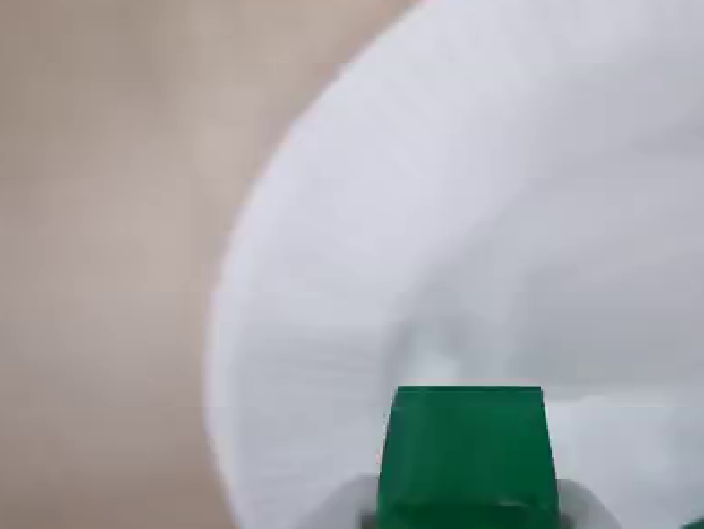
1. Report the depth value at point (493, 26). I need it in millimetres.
76 millimeters
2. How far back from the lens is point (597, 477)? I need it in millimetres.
102 millimeters
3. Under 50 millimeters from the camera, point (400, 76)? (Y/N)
N
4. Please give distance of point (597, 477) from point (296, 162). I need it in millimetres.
72 millimeters
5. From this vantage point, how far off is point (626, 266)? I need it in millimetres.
88 millimeters
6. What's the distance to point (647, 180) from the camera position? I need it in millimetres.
83 millimeters
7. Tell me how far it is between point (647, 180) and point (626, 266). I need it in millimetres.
13 millimeters
